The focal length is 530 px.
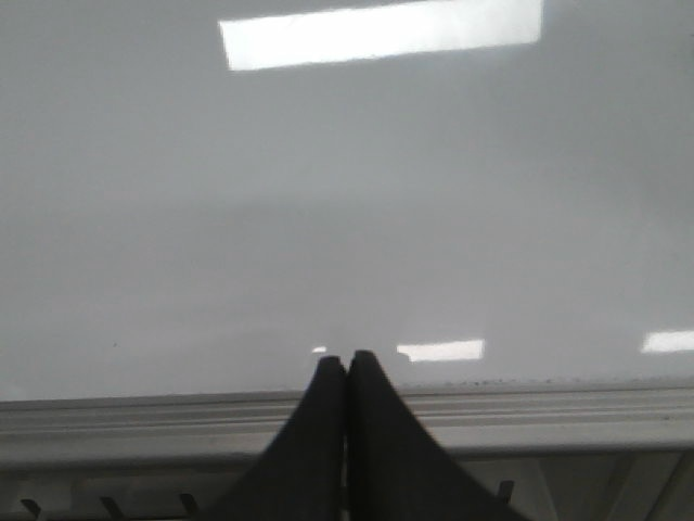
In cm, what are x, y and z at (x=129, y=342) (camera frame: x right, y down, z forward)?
(-9.6, 4.0, 23.0)

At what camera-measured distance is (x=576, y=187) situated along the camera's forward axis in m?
0.23

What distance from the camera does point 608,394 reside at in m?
0.21

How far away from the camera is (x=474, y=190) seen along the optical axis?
0.755ft

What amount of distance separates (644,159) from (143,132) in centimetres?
21.6

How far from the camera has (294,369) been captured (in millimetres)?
230

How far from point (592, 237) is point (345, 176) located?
108 mm

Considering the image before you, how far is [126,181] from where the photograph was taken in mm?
233

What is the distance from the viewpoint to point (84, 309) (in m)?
0.23

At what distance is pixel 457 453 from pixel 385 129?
0.447 feet

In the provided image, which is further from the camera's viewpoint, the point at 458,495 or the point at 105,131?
the point at 105,131

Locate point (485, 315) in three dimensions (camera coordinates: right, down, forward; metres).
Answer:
(0.057, 0.028, 0.225)

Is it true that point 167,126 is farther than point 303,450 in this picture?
Yes

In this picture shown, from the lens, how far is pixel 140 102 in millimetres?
233

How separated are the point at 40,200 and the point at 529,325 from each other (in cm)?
21.6

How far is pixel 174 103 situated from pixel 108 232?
0.06 metres

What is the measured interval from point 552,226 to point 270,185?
0.12 m

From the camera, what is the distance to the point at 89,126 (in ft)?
0.76

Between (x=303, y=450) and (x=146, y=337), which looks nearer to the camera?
(x=303, y=450)

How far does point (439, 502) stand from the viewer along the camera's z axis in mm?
65

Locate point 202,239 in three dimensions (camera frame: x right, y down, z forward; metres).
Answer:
(-0.065, -0.004, 0.232)
